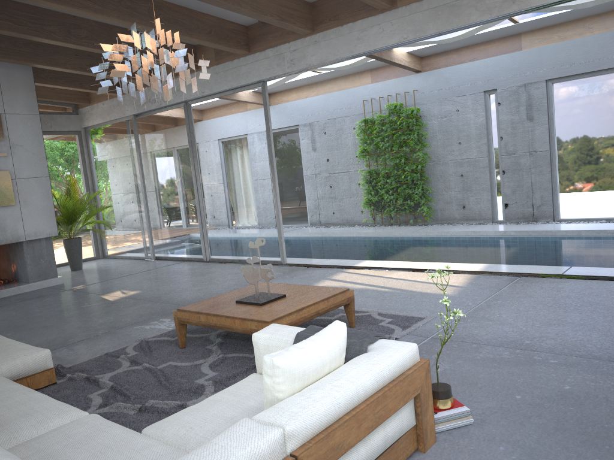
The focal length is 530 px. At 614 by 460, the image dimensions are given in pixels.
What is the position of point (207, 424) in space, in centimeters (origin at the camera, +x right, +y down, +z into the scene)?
(-44, 86, 235)

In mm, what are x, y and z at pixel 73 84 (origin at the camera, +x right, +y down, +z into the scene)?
(-4023, -2504, 9159)

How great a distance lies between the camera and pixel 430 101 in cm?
1057

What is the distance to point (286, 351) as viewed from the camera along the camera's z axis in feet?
7.03

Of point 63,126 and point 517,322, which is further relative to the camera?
point 63,126

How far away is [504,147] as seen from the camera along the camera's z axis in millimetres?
9791

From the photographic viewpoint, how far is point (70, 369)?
164 inches

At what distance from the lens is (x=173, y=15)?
261 inches

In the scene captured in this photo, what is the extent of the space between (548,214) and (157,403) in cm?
819

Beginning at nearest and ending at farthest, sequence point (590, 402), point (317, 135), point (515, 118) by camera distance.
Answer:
point (590, 402) → point (515, 118) → point (317, 135)

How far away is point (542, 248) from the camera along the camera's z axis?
24.6 ft

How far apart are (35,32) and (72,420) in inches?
218

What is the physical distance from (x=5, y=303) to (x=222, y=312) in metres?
4.71

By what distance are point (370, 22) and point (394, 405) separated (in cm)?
521

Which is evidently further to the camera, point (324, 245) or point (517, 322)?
point (324, 245)

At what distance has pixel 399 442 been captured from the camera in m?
2.39

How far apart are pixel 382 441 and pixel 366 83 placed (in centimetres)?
1022

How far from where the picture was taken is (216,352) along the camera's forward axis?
4235 mm

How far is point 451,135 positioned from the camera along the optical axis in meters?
10.4

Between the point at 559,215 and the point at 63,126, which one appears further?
the point at 63,126

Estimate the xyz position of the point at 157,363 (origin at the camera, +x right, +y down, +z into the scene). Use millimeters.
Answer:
(-1162, 1041, 4129)

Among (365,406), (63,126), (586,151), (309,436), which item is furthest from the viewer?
(63,126)

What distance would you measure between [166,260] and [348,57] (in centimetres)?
523
